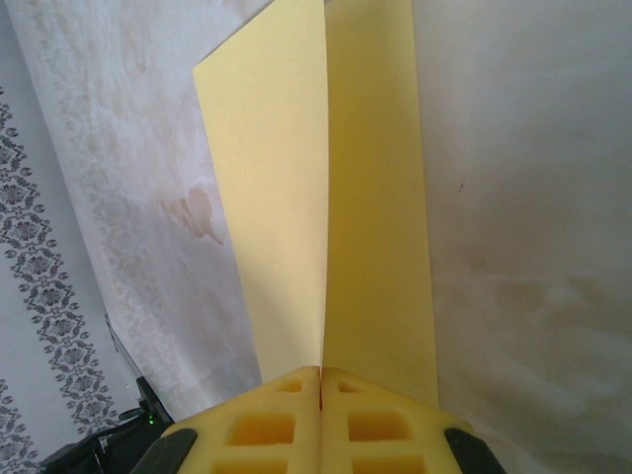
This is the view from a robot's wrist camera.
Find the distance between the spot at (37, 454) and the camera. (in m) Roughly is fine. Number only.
0.68
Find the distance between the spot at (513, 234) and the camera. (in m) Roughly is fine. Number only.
0.07
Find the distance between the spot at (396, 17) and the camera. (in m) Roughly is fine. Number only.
0.08
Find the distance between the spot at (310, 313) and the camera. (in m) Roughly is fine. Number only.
0.13
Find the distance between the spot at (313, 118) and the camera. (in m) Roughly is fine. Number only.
0.10
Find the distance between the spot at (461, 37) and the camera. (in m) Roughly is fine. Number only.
0.07
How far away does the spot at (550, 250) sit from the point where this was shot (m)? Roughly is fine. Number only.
0.07
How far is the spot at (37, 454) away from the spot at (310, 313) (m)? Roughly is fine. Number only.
0.81
